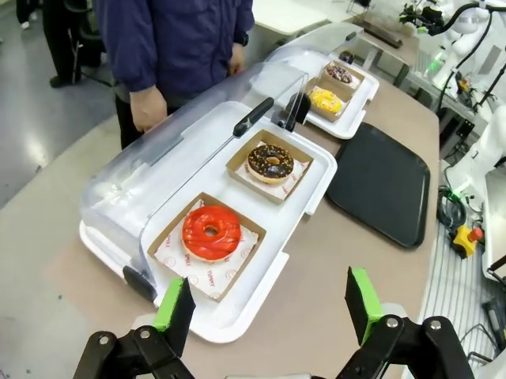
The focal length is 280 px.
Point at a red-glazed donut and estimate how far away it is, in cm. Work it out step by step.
Location: (215, 219)
Edge pixels: (182, 233), (240, 233)
Apparent span = 240 - 182 = 58 px
Real span ≈ 9.1 cm
Distance from the camera = focal length * real span / apparent span = 280 * 9.1 / 58 = 43.9 cm
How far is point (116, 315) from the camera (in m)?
0.364
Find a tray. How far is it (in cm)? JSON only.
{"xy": [222, 321], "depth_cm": 38.5}
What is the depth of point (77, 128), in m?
1.607
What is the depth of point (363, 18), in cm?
189.7
